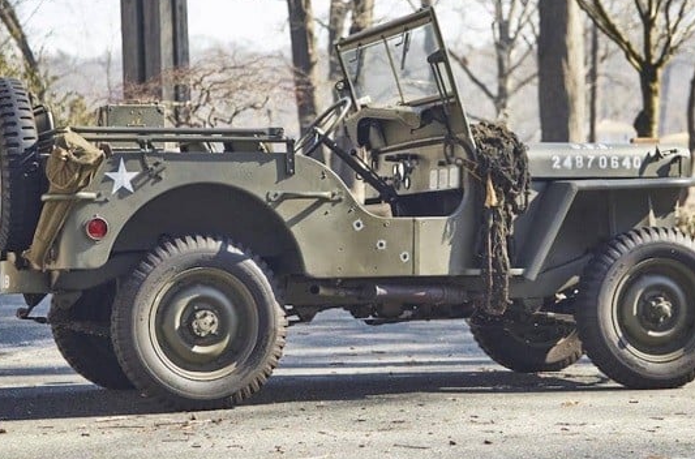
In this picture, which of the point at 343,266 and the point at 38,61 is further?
the point at 38,61

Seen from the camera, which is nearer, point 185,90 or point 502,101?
point 185,90

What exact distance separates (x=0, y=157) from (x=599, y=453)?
341 cm

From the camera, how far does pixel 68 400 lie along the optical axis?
8405 mm

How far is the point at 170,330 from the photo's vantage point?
7.76m

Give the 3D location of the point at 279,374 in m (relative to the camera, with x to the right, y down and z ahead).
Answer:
(-0.44, 0.95, 9.76)

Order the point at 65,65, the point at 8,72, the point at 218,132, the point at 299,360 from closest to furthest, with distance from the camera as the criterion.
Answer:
1. the point at 218,132
2. the point at 299,360
3. the point at 8,72
4. the point at 65,65

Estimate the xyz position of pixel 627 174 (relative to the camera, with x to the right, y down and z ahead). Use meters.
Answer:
(1.69, -0.33, 8.98)

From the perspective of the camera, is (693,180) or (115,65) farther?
(115,65)

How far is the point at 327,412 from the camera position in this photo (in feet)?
25.4

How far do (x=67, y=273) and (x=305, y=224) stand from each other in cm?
128

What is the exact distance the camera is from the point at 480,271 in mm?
8470

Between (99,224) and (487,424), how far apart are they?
85.9 inches

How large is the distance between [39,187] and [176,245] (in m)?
0.76

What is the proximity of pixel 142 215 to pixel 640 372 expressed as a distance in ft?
9.86

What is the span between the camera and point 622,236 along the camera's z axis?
879 centimetres

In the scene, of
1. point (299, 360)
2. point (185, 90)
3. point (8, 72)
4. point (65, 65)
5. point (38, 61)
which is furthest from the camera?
point (65, 65)

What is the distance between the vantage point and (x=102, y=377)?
8.86 m

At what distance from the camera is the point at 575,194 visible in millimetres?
8707

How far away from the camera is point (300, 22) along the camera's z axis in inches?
920

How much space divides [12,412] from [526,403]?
2738mm

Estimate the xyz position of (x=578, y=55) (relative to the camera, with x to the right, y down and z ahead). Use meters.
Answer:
(3.06, -2.31, 19.75)

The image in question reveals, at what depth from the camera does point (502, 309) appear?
8.57 metres
